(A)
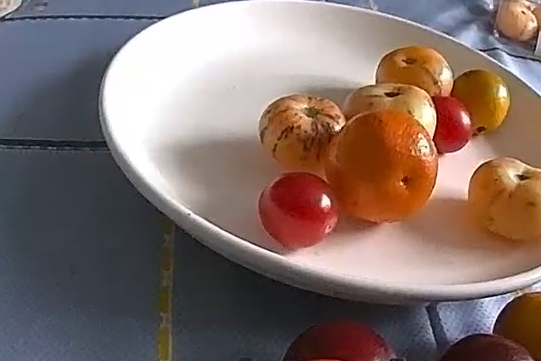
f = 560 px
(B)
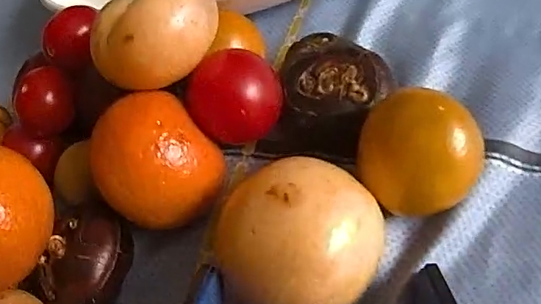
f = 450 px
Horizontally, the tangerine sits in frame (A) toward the right.
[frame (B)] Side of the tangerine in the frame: left.
